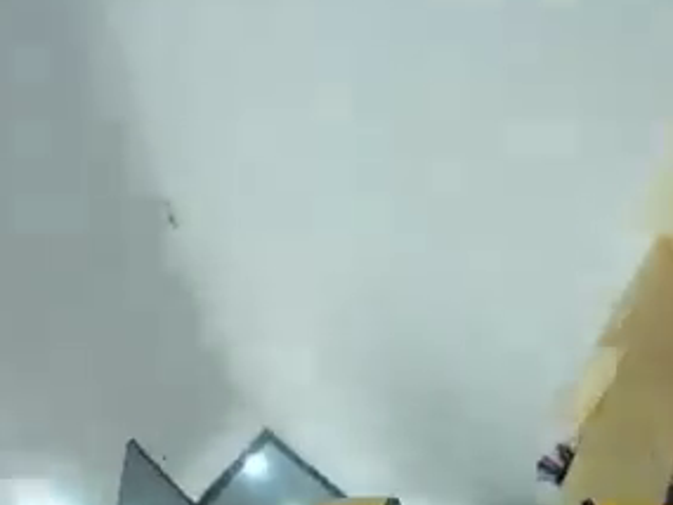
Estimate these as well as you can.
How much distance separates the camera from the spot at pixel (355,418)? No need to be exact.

156 centimeters

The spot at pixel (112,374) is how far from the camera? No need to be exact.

199 centimeters

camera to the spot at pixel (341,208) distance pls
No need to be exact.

87 centimeters

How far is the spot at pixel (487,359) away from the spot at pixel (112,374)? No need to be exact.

175 centimeters

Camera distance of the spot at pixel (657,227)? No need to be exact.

38 centimeters

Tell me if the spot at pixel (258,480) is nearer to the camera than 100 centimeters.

no

